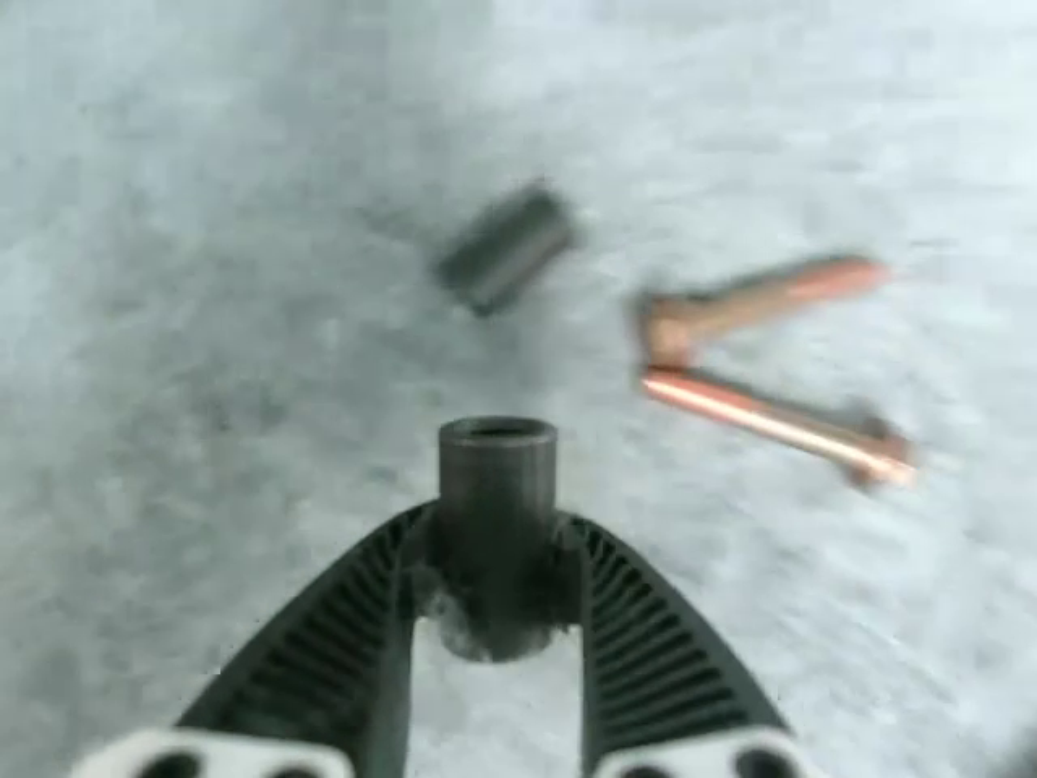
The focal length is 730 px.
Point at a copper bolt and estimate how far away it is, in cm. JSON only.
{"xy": [872, 457], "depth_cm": 20.9}
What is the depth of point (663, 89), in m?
0.218
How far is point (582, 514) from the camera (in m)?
0.192
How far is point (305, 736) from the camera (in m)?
0.078
